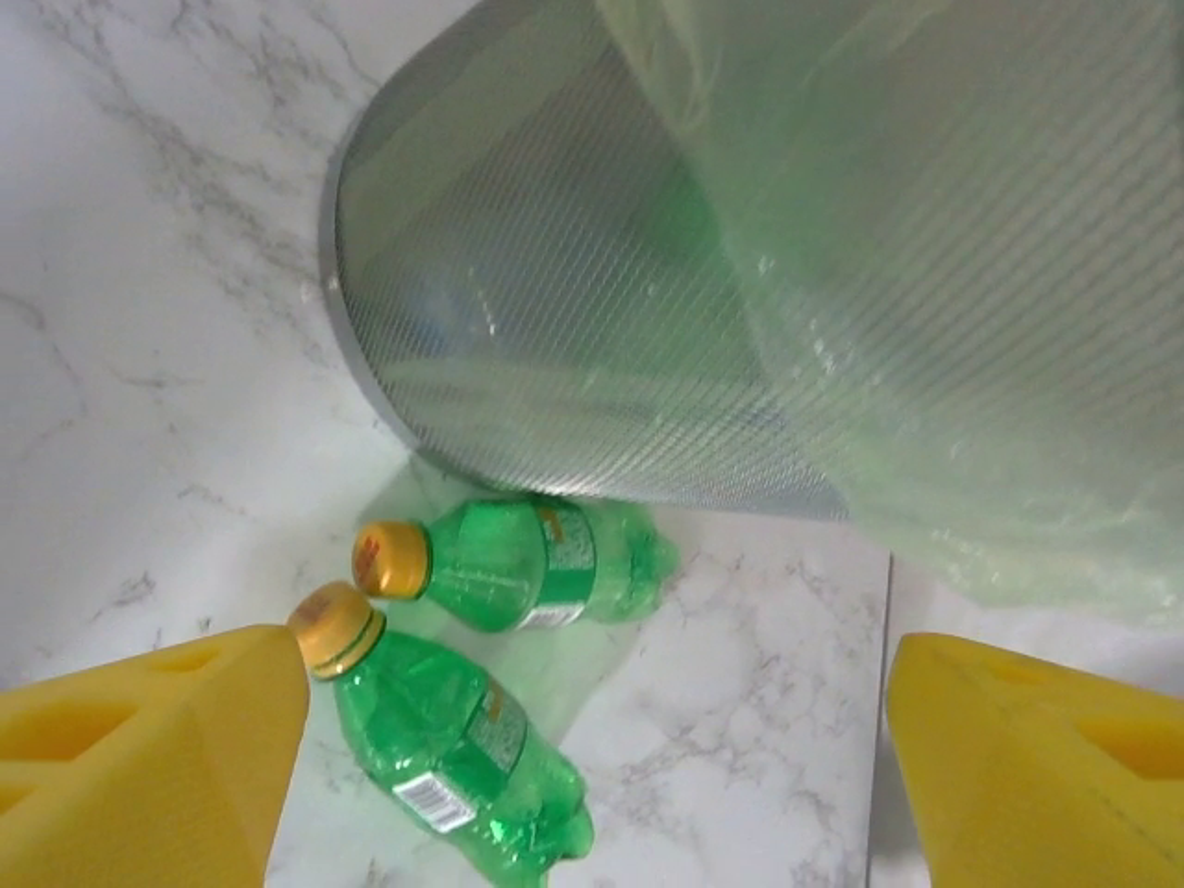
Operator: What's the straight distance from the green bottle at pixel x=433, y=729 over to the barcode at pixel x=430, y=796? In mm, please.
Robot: Approximately 26 mm.
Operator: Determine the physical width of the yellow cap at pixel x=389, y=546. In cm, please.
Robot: Best guess: 3.0 cm.
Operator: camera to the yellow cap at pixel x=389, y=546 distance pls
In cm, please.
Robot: About 26.6 cm from the camera.
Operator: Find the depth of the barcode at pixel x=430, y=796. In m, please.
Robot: Depth: 0.262 m.
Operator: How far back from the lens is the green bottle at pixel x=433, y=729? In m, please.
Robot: 0.260 m.
